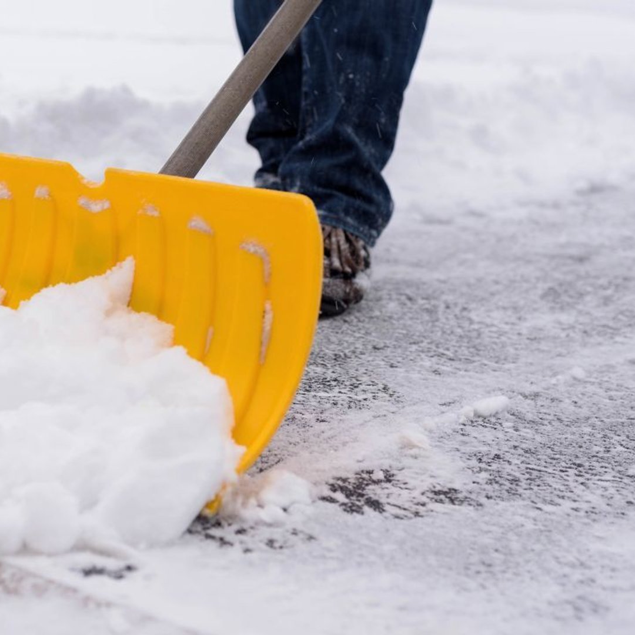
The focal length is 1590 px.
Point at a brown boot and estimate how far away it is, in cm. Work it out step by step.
Pixel: (342, 271)
Opposite edges: (338, 314), (346, 230)
Size in pixels = √((346 − 338)² + (314 − 230)²) = 84 px
True size ≈ 11.8 cm
Depth = focal length × true size ÷ size in pixels = 1590 × 11.8 ÷ 84 = 223.4 cm
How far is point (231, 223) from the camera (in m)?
1.62
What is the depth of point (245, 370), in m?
1.59
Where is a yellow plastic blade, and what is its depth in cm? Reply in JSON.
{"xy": [97, 226], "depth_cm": 173.3}
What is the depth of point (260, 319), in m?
1.59
